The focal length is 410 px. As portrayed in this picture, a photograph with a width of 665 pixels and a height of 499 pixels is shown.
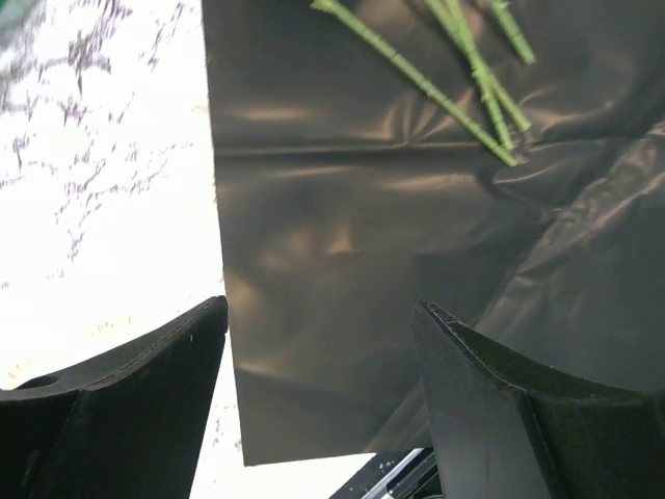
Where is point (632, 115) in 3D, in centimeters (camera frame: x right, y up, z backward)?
(23.4, 10.9, -31.7)

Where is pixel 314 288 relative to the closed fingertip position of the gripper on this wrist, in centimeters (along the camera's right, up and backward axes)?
(-1.0, -0.8, -17.8)

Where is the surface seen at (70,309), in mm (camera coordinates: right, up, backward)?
(-208, -43, -316)

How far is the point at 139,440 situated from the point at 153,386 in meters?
0.011

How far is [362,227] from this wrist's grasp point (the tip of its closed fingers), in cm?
17.7

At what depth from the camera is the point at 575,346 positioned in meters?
0.358

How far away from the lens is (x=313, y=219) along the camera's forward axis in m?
0.316

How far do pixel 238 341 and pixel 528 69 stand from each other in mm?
308

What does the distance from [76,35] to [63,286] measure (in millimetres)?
181

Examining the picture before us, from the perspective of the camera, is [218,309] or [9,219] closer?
[218,309]

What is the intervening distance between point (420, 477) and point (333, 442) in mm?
95

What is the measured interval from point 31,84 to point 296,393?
11.97 inches

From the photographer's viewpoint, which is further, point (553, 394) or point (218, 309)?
point (218, 309)

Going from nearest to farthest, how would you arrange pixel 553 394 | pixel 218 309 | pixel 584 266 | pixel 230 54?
pixel 553 394 < pixel 218 309 < pixel 230 54 < pixel 584 266

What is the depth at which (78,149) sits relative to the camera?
0.292 meters

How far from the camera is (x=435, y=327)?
116 millimetres

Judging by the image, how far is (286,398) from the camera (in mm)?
347

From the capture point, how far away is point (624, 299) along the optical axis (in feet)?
1.151

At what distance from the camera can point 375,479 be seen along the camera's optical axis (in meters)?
0.376

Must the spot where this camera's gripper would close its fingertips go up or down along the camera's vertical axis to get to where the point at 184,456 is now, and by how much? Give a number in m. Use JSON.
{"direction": "down", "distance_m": 0.036}

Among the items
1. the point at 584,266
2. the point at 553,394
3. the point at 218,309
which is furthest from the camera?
the point at 584,266

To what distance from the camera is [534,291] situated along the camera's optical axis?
1.123 ft

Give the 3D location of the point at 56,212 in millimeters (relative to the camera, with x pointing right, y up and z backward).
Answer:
(-208, 31, -300)

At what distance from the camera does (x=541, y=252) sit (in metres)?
0.336

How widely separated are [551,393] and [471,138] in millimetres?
278

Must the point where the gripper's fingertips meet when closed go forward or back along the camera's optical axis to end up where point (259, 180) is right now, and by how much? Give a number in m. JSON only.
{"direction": "forward", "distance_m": 0.157}

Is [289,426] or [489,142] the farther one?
[289,426]
